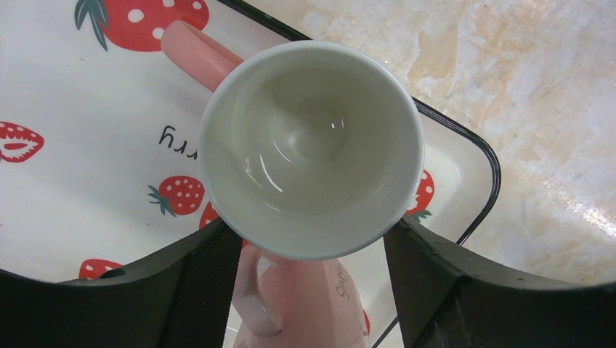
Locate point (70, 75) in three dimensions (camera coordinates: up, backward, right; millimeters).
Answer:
(66, -206, -161)

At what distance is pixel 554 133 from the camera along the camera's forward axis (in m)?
0.217

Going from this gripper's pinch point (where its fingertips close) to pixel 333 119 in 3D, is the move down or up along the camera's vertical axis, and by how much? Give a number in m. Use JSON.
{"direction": "up", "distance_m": 0.045}

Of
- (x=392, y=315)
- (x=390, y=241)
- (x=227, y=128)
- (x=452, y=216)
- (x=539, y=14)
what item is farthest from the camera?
(x=392, y=315)

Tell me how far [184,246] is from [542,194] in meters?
0.253

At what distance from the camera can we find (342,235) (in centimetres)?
11.9

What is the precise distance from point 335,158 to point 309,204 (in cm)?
2.9

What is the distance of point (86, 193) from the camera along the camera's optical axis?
0.776ft

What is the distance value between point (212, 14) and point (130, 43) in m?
0.057

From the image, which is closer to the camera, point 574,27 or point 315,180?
point 315,180

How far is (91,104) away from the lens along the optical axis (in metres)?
0.212

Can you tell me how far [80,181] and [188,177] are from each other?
0.082m

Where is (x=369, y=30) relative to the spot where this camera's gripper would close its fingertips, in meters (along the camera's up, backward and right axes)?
(0.110, -0.047, 0.035)

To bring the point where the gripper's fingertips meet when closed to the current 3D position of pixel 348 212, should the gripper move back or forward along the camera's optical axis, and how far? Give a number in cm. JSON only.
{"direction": "back", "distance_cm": 2.3}

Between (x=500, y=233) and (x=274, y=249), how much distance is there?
21.0cm

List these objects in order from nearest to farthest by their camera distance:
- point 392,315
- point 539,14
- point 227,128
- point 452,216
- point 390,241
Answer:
point 227,128 → point 390,241 → point 539,14 → point 452,216 → point 392,315

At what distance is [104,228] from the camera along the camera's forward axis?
9.73 inches

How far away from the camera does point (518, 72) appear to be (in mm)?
203

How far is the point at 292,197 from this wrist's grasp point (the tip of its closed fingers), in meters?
0.018

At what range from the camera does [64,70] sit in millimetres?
205

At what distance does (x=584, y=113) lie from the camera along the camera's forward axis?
0.695 ft

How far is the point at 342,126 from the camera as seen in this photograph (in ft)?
0.485

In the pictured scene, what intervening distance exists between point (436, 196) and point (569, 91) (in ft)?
0.362

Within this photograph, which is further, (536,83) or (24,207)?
(24,207)

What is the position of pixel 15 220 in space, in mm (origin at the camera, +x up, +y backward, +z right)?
(-36, -244, -233)

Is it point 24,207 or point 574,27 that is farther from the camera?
point 24,207

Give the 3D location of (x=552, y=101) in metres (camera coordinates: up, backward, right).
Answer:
(0.049, -0.210, 0.162)
